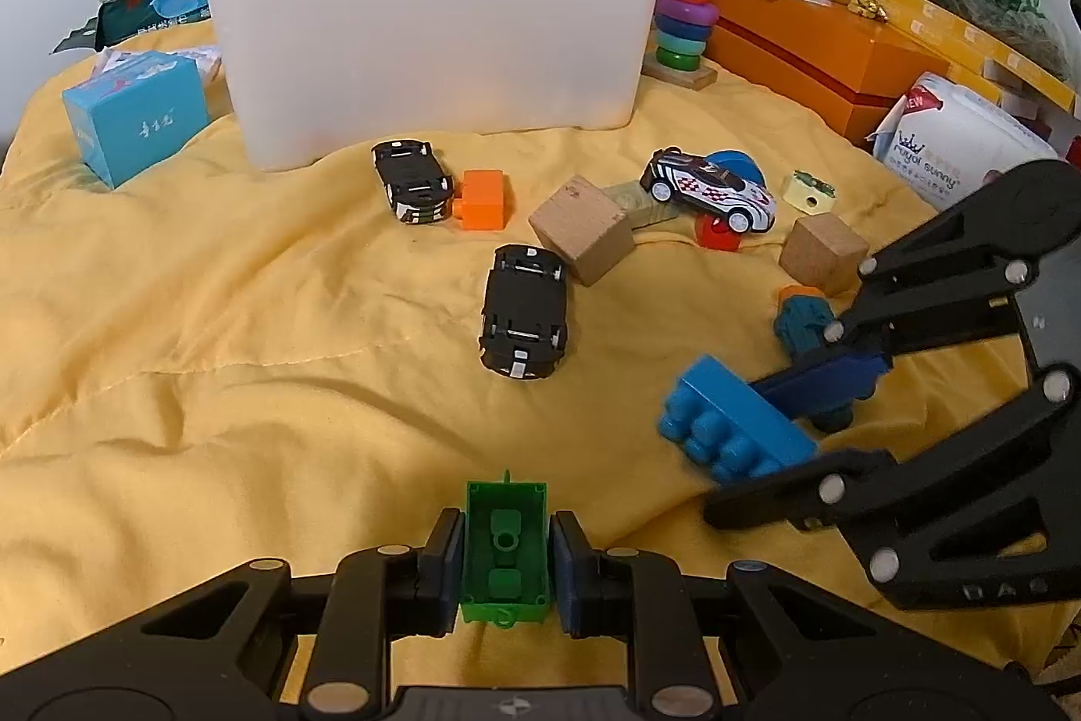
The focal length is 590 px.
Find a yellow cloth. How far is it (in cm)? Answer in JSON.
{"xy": [198, 348], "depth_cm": 20.5}
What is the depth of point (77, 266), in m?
0.23
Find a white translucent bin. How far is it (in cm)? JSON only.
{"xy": [432, 27], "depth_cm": 25.7}
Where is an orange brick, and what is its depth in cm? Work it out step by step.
Pixel: (483, 199)
Opposite edges: (454, 200), (509, 200)
Size in pixels = 509 − 454 = 55 px
Physical size ≈ 2.5 cm
Distance = focal length × physical size / size in pixels = 590 × 2.5 / 55 = 26.8 cm
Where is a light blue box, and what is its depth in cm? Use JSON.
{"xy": [135, 117], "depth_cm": 28.1}
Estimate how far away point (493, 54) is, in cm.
28.0
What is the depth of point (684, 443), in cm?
18.4
